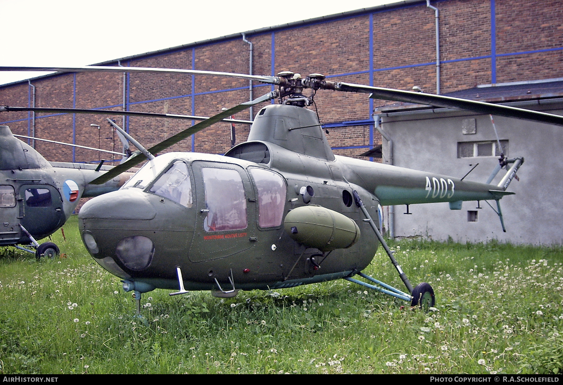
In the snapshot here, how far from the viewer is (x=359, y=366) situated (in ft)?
13.7

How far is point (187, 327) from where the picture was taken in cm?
520

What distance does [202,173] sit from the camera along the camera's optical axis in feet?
17.0

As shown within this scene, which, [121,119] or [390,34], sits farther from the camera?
[121,119]

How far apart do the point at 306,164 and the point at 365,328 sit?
2341 mm

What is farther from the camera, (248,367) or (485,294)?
(485,294)

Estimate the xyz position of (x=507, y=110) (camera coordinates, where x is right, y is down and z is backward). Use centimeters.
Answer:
(243, -88, -514)

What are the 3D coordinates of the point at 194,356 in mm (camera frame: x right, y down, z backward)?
(-773, 1455, -4254)

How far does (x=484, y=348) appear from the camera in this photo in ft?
15.2

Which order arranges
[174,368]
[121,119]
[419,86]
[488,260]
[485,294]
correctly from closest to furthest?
[174,368], [485,294], [488,260], [419,86], [121,119]

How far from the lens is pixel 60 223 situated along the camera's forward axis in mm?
11883

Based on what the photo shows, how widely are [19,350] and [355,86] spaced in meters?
4.71

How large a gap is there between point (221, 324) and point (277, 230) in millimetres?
1267

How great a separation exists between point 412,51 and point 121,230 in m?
16.6

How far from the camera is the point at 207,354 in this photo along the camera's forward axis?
14.0ft

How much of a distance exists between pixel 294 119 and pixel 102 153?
21651 millimetres

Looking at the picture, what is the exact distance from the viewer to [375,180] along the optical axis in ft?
25.0

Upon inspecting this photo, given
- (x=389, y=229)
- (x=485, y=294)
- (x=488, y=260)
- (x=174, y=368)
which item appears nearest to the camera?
(x=174, y=368)

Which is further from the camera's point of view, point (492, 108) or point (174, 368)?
point (492, 108)

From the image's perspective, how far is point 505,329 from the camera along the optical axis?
4.94 metres

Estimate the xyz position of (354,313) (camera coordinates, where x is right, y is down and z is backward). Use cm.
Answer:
(90, 150, -590)

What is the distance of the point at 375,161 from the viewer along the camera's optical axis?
19609mm

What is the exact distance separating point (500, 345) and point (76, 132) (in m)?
27.7
